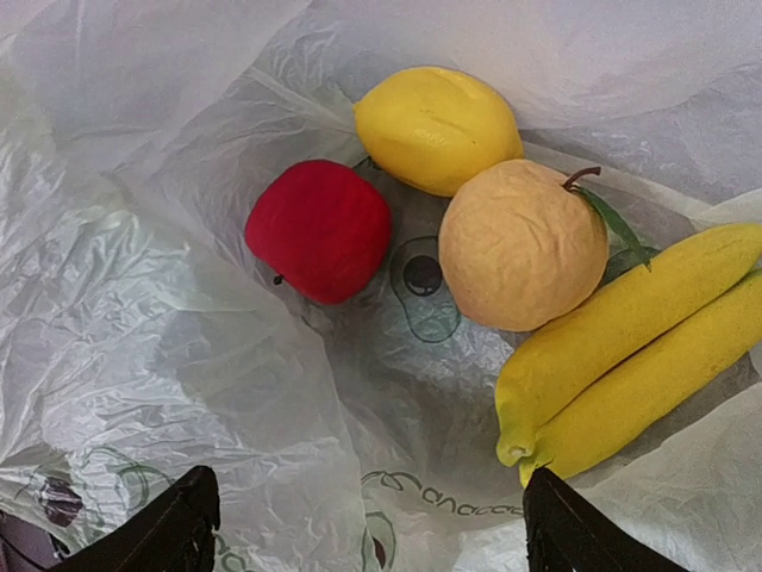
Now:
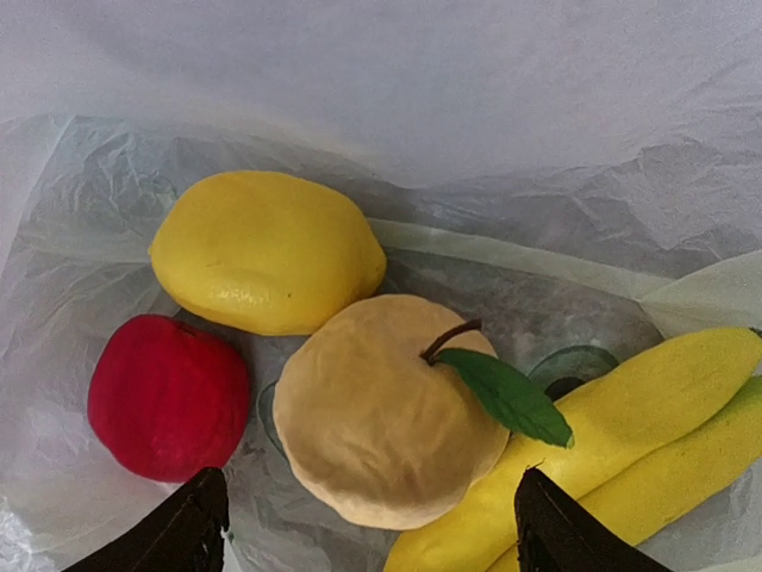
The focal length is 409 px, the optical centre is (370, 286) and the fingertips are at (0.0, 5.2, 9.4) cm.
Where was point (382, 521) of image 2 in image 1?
[520, 300]
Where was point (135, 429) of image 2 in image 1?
[304, 224]
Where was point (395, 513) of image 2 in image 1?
[538, 283]
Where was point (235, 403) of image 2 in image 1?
[383, 239]
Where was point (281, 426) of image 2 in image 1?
[450, 225]
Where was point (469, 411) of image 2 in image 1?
[591, 220]
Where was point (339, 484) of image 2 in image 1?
[506, 247]
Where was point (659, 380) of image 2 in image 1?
[702, 246]
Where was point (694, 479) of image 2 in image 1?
[729, 328]
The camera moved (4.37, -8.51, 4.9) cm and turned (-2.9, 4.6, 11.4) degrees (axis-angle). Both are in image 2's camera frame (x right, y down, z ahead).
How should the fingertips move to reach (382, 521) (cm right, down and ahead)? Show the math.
Match in image 1: (520, 300)
Lens distortion: too large to triangulate
Estimated depth ~ 10.1 cm
Right of the camera ~ 0.4 cm
Down from the camera ~ 6.5 cm
Offset = (right, down, depth) - fingertips = (0.4, 6.5, 10.1) - (0.0, 5.2, 9.4) = (0.4, 1.3, 0.7) cm
Between the fingers? maybe
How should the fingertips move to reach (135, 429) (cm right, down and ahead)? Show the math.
Match in image 1: (304, 224)
Lens distortion: too large to triangulate
Estimated depth ~ 13.9 cm
Right of the camera ~ -9.5 cm
Down from the camera ~ 5.8 cm
Offset = (right, down, depth) - fingertips = (-9.5, 5.8, 13.9) - (0.0, 5.2, 9.4) = (-9.5, 0.6, 4.5) cm
Between the fingers? no
